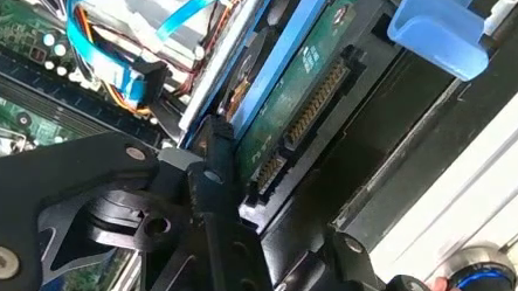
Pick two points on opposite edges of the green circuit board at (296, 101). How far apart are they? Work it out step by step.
Real size ≈ 5.5 cm
Endpoints: (246, 180), (354, 11)
Size in the image = √((354 − 246)² + (180 − 11)²) = 201 px
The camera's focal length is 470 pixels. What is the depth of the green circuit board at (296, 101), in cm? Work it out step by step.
Distance from the camera = focal length × real size / size in the image = 470 × 5.5 / 201 = 12.9 cm
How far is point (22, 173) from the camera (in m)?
0.085
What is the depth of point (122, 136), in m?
0.115
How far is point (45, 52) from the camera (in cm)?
32.4
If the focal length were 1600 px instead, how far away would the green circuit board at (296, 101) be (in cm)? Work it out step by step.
Distance from the camera = focal length × real size / size in the image = 1600 × 5.5 / 201 = 43.8 cm
